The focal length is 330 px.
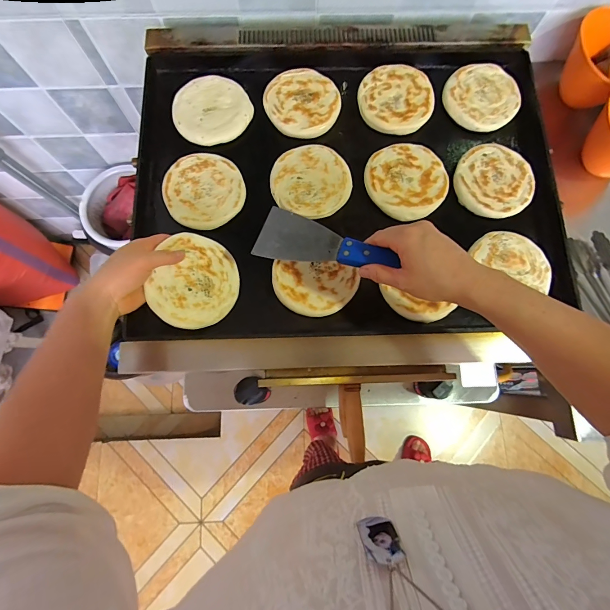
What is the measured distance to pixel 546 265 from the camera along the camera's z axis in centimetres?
50.0

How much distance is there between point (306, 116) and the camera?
54.2 cm

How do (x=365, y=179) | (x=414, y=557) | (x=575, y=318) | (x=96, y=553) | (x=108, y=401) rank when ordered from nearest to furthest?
(x=414, y=557)
(x=96, y=553)
(x=575, y=318)
(x=365, y=179)
(x=108, y=401)

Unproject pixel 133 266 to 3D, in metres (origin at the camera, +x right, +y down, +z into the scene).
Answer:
(-0.202, -0.046, 0.390)

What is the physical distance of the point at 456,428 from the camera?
130.9 centimetres

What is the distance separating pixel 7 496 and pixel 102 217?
96.1 centimetres

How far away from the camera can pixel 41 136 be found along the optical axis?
884mm

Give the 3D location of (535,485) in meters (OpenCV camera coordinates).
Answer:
(0.203, 0.158, 0.290)

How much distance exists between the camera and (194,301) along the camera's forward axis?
18.17 inches

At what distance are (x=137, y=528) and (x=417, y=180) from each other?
1448mm

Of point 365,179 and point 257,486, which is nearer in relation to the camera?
point 365,179

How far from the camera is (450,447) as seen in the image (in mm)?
1299

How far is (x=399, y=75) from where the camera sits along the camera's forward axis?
1.830 feet

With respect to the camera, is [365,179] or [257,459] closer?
[365,179]

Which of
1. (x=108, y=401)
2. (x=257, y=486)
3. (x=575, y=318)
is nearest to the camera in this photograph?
(x=575, y=318)

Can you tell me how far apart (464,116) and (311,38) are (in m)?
0.293

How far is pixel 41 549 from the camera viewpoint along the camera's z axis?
226 mm

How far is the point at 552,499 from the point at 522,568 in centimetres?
10.5

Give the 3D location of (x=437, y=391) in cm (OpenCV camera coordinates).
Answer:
(24.9, 16.3, 62.3)

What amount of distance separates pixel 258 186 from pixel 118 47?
18.74 inches

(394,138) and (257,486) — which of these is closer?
(394,138)

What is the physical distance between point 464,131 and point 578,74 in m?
0.310

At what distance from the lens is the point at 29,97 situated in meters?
0.793
